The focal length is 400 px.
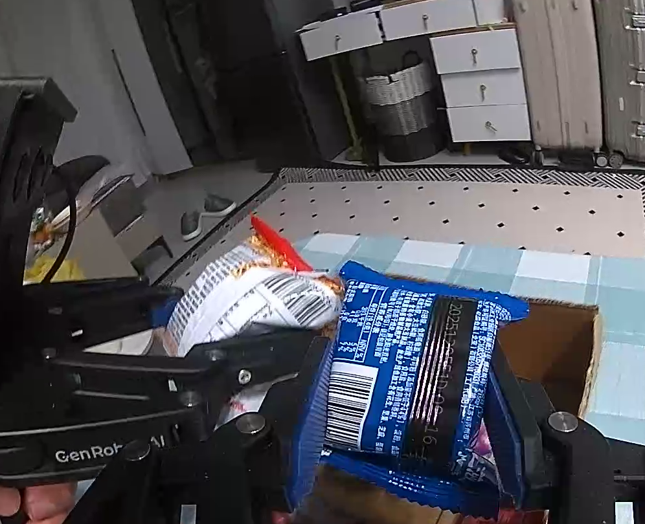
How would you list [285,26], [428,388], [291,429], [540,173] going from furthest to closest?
[285,26]
[540,173]
[428,388]
[291,429]

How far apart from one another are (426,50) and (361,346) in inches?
83.02

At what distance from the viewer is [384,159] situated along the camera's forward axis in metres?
2.13

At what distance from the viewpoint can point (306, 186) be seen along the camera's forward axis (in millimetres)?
2187

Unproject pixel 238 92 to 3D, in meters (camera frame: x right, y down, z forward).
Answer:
(-0.595, -1.099, 2.442)

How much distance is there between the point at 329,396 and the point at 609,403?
28.8cm

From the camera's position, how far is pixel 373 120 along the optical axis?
6.649 ft

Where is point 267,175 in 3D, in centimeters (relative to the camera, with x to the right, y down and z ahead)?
(-37.5, -55.9, 257.1)

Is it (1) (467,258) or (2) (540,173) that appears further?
(2) (540,173)

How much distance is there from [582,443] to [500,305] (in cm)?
5.7

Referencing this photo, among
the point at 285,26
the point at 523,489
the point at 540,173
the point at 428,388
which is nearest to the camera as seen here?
the point at 523,489

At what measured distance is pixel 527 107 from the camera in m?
1.48

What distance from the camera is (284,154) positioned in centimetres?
253.4

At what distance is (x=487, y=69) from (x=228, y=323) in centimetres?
173.3

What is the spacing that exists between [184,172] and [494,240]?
115.09 inches

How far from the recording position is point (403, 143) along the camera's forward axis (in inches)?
77.68

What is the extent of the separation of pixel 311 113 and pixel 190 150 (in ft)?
4.82

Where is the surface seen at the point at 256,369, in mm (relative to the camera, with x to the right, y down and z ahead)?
(-28, 44, 160)

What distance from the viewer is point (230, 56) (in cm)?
226.4

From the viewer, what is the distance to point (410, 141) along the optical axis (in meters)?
1.95

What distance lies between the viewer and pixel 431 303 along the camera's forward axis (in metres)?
0.11

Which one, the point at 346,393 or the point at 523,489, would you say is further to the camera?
the point at 346,393
